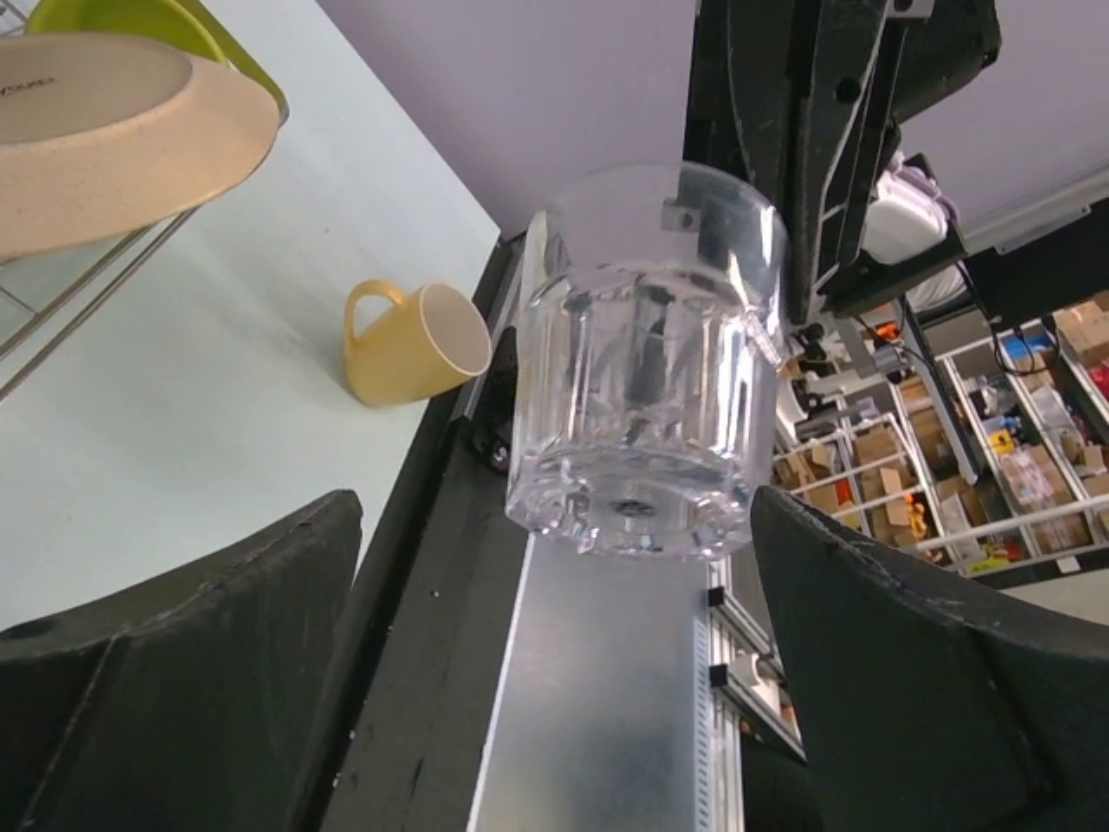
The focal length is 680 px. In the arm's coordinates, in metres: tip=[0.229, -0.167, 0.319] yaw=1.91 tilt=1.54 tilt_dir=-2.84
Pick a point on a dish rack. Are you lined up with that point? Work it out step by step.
Dish rack: pixel (52, 293)
Spot straight below the gripper: (550, 492)
Gap right in the image ≈ -0.068 m
Gap up in the image ≈ 0.209 m
Image right, in the arm's axes = (cos(yaw), sin(yaw)) = (cos(1.91), sin(1.91)) = (-0.333, 0.943)
Image up, in the arm's axes = (-sin(yaw), cos(yaw)) = (-0.943, -0.333)
Move = gap right × image right + gap up × image up = -0.068 × (-0.333, 0.943) + 0.209 × (-0.943, -0.333) = (-0.174, -0.134) m
Goal = tip + move = (0.229, -0.167) + (-0.174, -0.134) = (0.055, -0.301) m
Length of the move = √((-0.174)² + (-0.134)²) = 0.220 m
Lined up (within 0.02 m)? 0.220 ≥ 0.02, so no
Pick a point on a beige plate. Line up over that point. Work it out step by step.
Beige plate: pixel (125, 130)
Spot straight below the gripper: (550, 492)
Gap right in the image ≈ -0.089 m
Gap up in the image ≈ 0.182 m
Image right, in the arm's axes = (cos(yaw), sin(yaw)) = (cos(1.91), sin(1.91)) = (-0.333, 0.943)
Image up, in the arm's axes = (-sin(yaw), cos(yaw)) = (-0.943, -0.333)
Move = gap right × image right + gap up × image up = -0.089 × (-0.333, 0.943) + 0.182 × (-0.943, -0.333) = (-0.142, -0.145) m
Goal = tip + move = (0.229, -0.167) + (-0.142, -0.145) = (0.087, -0.312) m
Length of the move = √((-0.142)² + (-0.145)²) = 0.203 m
Lined up to begin with (within 0.02 m)? 0.203 ≥ 0.02, so no
